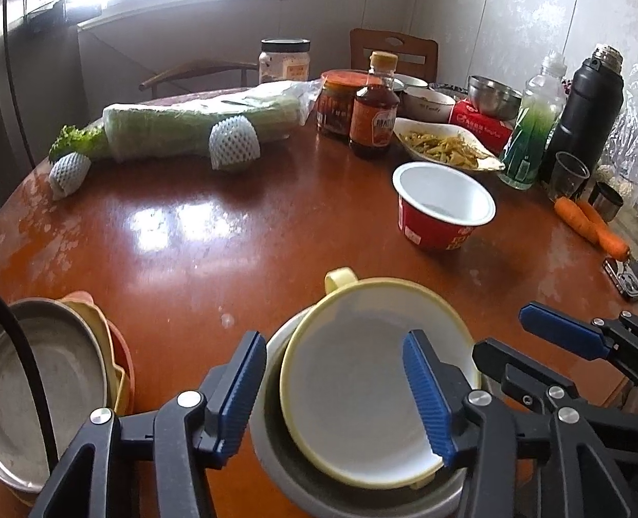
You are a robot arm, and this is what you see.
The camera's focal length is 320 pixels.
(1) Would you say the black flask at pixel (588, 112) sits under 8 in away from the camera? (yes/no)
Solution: no
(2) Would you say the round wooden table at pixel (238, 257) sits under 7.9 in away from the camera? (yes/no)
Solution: no
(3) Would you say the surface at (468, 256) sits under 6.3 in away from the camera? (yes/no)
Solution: no
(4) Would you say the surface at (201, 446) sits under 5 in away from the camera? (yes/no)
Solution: yes
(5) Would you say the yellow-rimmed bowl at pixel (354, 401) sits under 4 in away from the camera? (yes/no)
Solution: no
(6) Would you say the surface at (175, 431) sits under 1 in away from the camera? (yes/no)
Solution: no
